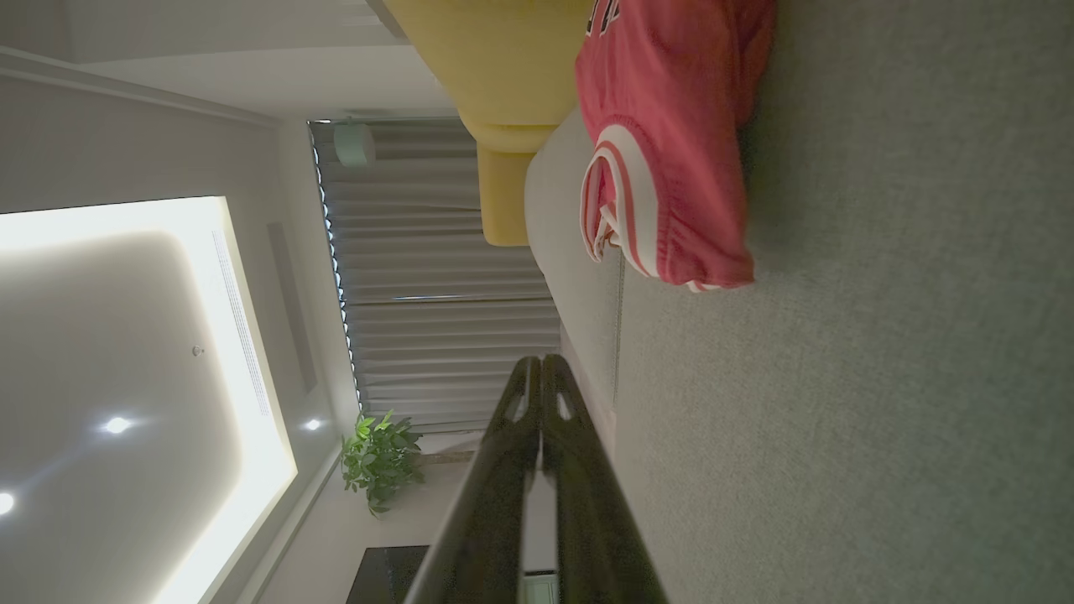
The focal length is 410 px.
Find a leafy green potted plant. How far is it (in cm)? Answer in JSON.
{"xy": [380, 457], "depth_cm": 341.3}
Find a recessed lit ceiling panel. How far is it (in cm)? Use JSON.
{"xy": [127, 378], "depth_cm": 201.9}
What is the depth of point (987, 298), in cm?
9.8
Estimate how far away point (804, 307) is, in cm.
15.7
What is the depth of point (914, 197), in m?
0.114
